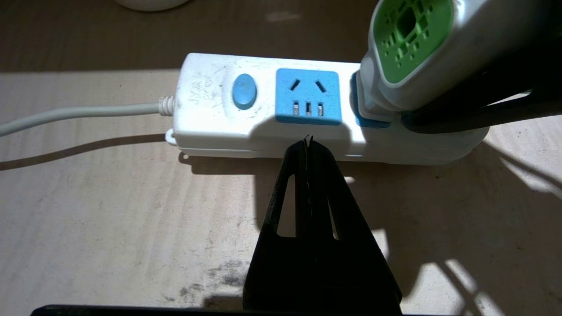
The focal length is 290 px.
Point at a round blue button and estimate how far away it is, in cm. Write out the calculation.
Position in the image: (244, 91)
Edges: (244, 73), (244, 109)
Span in the image = 109 - 73 = 36 px
Real span ≈ 1.8 cm
Depth = focal length × real span / span in the image = 290 × 1.8 / 36 = 14.5 cm
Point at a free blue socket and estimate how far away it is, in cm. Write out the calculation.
Position in the image: (308, 96)
Edges: (275, 94), (340, 98)
Span in the image = √((340 - 275)² + (98 - 94)²) = 65 px
Real span ≈ 3.0 cm
Depth = focal length × real span / span in the image = 290 × 3.0 / 65 = 13.4 cm
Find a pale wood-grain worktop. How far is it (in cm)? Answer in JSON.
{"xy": [131, 219], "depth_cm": 16.7}
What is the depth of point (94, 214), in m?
0.17
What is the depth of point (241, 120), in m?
0.13
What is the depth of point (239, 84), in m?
0.14
